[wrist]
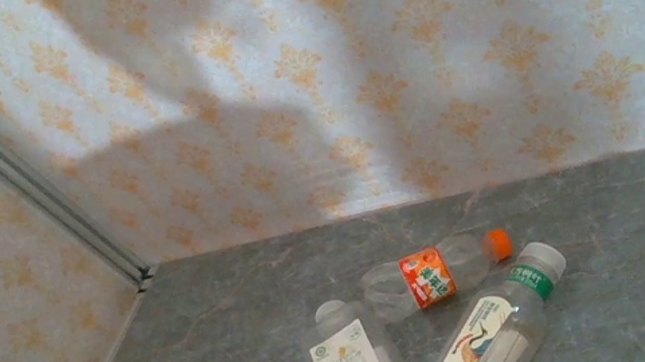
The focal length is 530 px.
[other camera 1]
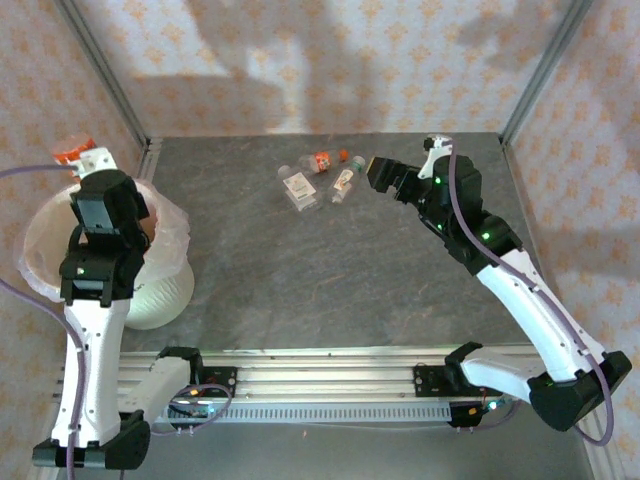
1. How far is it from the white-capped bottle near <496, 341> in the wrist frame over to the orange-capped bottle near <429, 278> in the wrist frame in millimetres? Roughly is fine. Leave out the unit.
107
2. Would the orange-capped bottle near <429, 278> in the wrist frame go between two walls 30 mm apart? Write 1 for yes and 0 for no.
0
